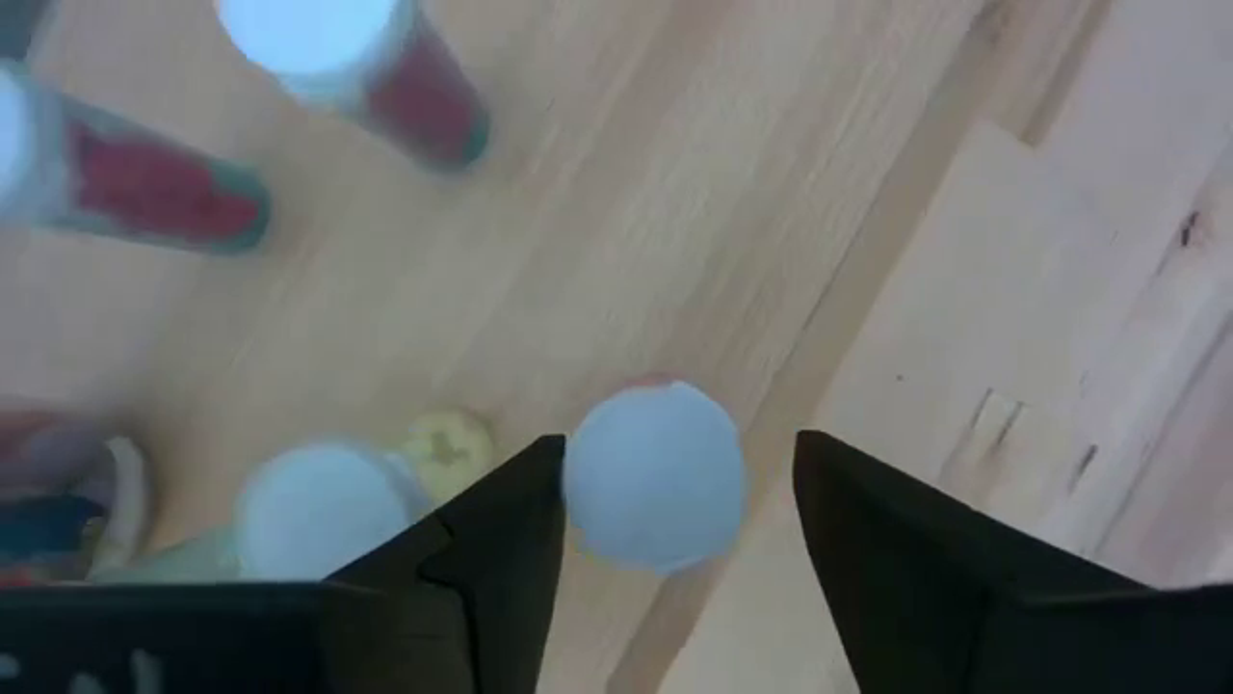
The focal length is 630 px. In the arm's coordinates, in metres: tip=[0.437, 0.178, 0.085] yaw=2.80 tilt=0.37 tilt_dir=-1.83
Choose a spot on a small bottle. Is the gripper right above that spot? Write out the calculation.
Small bottle: at (97, 176)
Going straight down, the gripper lands at: (671, 436)
Offset right in the picture ~ -0.097 m
Offset up in the picture ~ 0.048 m
Picture right, in the arm's axes = (cos(yaw), sin(yaw)) = (cos(2.80), sin(2.80)) = (-0.942, 0.335)
Picture up, in the arm's axes = (-sin(yaw), cos(yaw)) = (-0.335, -0.942)
Move = offset right * picture right + offset up * picture up = -0.097 * (-0.942, 0.335) + 0.048 * (-0.335, -0.942) = (0.075, -0.078) m
New position = tip + move = (0.437, 0.178) + (0.075, -0.078) = (0.512, 0.100) m
Distance to move = sqrt(0.075**2 + (-0.078)**2) = 0.108 m
Lined up (within 0.02 m)? 0.108 >= 0.02, so no
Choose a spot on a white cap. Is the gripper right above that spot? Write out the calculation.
White cap: at (318, 41)
Going straight down, the gripper lands at: (671, 436)
Offset right in the picture ~ -0.052 m
Offset up in the picture ~ 0.063 m
Picture right, in the arm's axes = (cos(yaw), sin(yaw)) = (cos(2.80), sin(2.80)) = (-0.942, 0.335)
Picture up, in the arm's axes = (-sin(yaw), cos(yaw)) = (-0.335, -0.942)
Move = offset right * picture right + offset up * picture up = -0.052 * (-0.942, 0.335) + 0.063 * (-0.335, -0.942) = (0.028, -0.077) m
New position = tip + move = (0.437, 0.178) + (0.028, -0.077) = (0.465, 0.101) m
Distance to move = sqrt(0.028**2 + (-0.077)**2) = 0.082 m
Lined up (within 0.02 m)? 0.082 >= 0.02, so no
